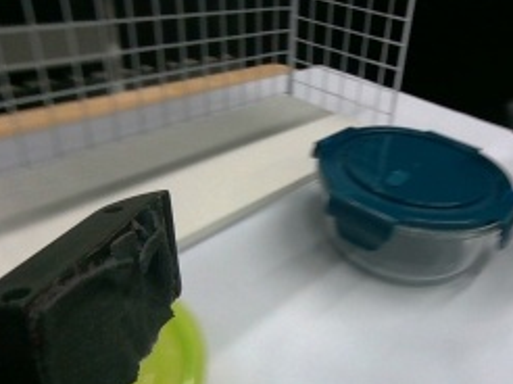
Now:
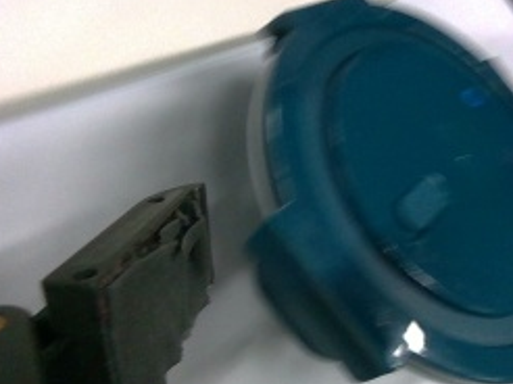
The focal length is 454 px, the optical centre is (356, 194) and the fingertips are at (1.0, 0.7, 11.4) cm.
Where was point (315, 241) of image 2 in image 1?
[348, 194]
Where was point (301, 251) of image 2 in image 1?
[342, 197]
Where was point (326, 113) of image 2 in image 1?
[344, 164]
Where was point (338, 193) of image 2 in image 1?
[355, 182]
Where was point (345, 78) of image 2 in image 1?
[349, 153]
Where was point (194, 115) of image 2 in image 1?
[298, 213]
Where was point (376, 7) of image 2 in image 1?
[359, 129]
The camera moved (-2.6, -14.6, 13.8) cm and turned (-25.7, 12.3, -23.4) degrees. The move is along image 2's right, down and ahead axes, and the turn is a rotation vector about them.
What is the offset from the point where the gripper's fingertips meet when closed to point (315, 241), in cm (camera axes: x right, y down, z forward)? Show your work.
Same point in image 1: (348, 194)
Lens distortion: small
With the camera's turn undone = (348, 194) rotated by (25.7, -12.3, 23.4) degrees = (290, -48)
Disparity in y = -48 - 241 = -289 px
Pixels from centre = -48 - 194 = -242 px
Depth = (focal length * move down - pixels from centre * move ahead) / disparity = (454 * (-14.6) - (-242) * 13.8) / (-289) = (-6628.4 - (-3339.6)) / (-289) = -3288.8 / (-289) = 11.4 cm
Right of the camera = (x - centre x) * depth / focal length = (315 - 356) * 11.4 / 454 = -1.0 cm
Down from the camera = (y - centre y) * depth / focal length = (241 - 194) * 11.4 / 454 = 1.2 cm
Offset = (right, down, depth) - fingertips = (-1.0, 1.2, 11.4) - (1.0, 0.7, 11.4) = (-2.0, 0.5, 0.0) cm
Between the fingers? yes
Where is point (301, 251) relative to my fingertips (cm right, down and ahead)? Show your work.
Same point in image 1: (342, 197)
Lens distortion: small
With the camera's turn undone = (342, 197) rotated by (25.7, -12.3, 23.4) degrees = (282, -48)
Disparity in y = -48 - 251 = -299 px
Pixels from centre = -48 - 194 = -242 px
Depth = (focal length * move down - pixels from centre * move ahead) / disparity = (454 * (-14.6) - (-242) * 13.8) / (-299) = (-6628.4 - (-3339.6)) / (-299) = -3288.8 / (-299) = 11.0 cm
Right of the camera = (x - centre x) * depth / focal length = (301 - 356) * 11.0 / 454 = -1.3 cm
Down from the camera = (y - centre y) * depth / focal length = (251 - 194) * 11.0 / 454 = 1.4 cm
Offset = (right, down, depth) - fingertips = (-1.3, 1.4, 11.0) - (1.0, 0.7, 11.4) = (-2.3, 0.7, -0.4) cm
Between the fingers? maybe
